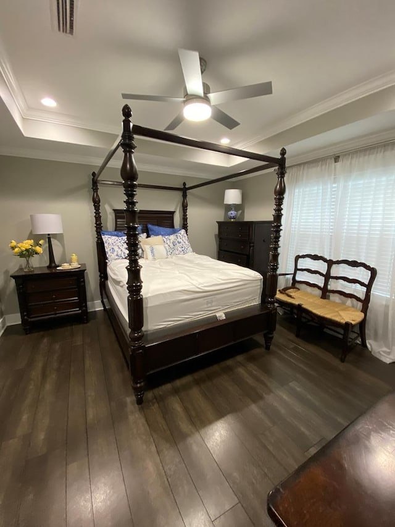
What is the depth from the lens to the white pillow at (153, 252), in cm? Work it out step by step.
Edges: (143, 253), (166, 252)
True size parallel to the image plane ≈ 36.5 cm
Size in the image = √((166 − 143)² + (253 − 252)²) = 23 px
Focal length ≈ 220 px
Distance = focal length × true size / size in the image = 220 × 36.5 / 23 = 349.1 cm
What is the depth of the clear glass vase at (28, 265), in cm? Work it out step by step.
Edges: (29, 257), (29, 271)
True size parallel to the image plane ≈ 19.4 cm
Size in the image = 271 − 257 = 14 px
Distance = focal length × true size / size in the image = 220 × 19.4 / 14 = 304.9 cm
